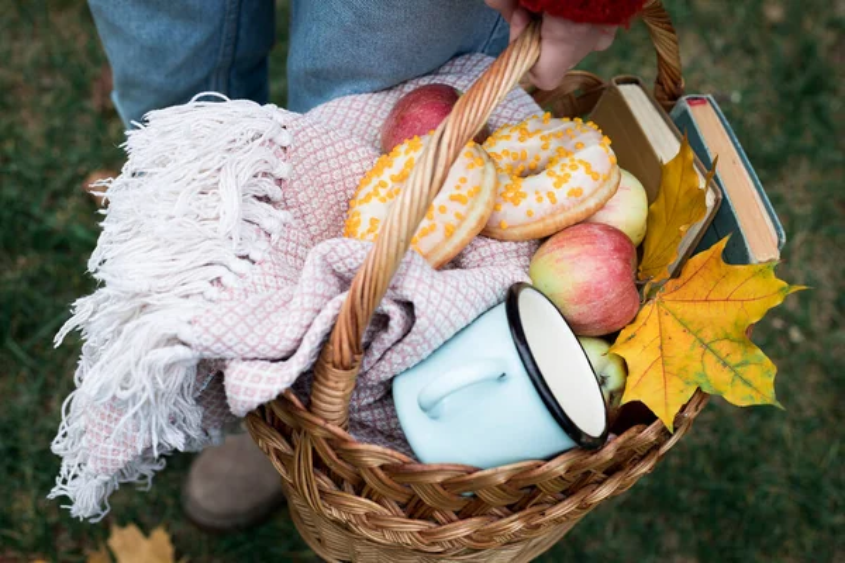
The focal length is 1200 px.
Query: Measure the width of the light blue mug @ (503, 390) from the image. I need it in millimetres. No need to be exact. Leave out the unit.
Result: 80
Query: Looking at this photo, what's the depth of the glazed donut with sprinkles @ (445, 207)? I need it in millimetres. No need to be exact. Leave out the unit.
Result: 704
Query: To grasp the glazed donut with sprinkles @ (445, 207), what opening width is needed? I need it in millimetres. No need to be exact. Leave out the unit.
Result: 86
Query: What's the distance between the blue book cover @ (727, 206) and the light blue mug @ (503, 390)? I need it in millimetres. No need to be exact. Leave out the unit.
Result: 225
Query: What does the red apple @ (589, 277) measure across? I need it in millimetres. No need to be exact. Leave out the unit.
Result: 67
